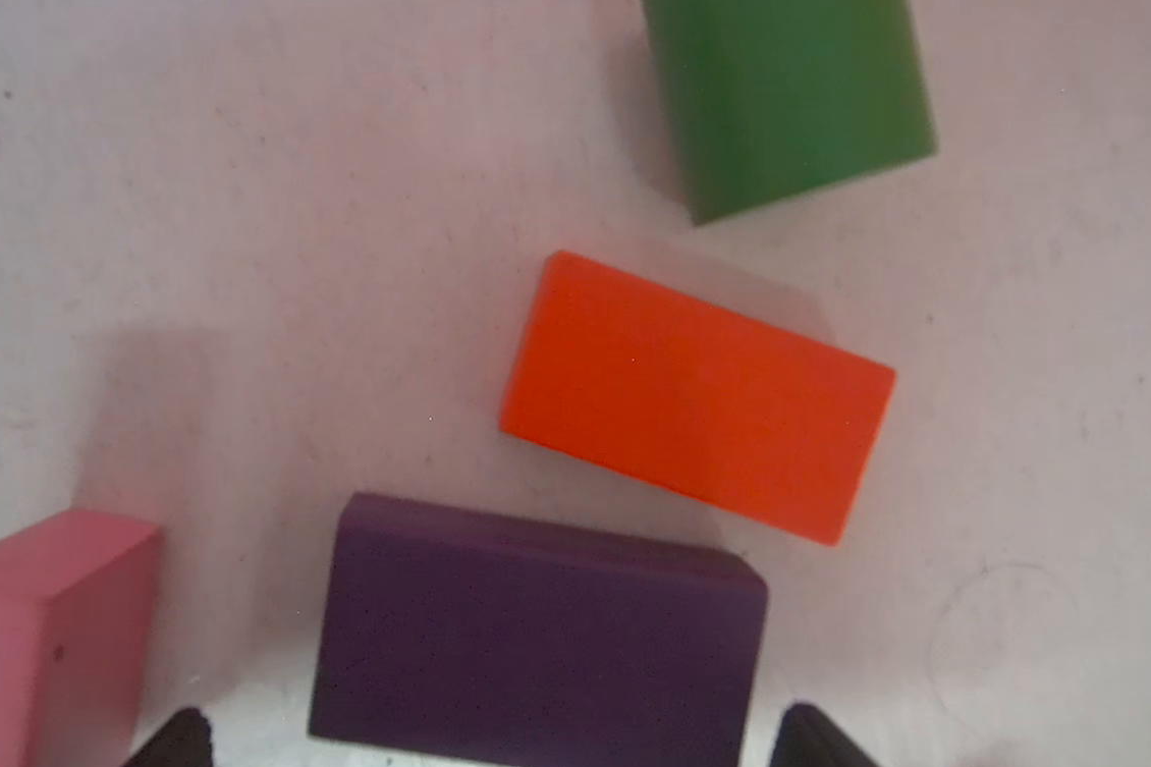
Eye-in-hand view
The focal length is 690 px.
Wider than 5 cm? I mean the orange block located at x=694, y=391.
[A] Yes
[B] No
B
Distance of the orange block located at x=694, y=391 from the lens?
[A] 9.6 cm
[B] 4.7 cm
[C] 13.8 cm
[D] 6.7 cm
A
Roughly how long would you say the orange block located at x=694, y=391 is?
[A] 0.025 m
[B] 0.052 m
B
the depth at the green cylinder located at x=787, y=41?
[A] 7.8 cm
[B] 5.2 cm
A
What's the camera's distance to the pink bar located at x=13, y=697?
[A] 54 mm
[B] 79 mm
B
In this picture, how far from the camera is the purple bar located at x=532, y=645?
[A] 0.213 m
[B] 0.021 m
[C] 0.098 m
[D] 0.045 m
C
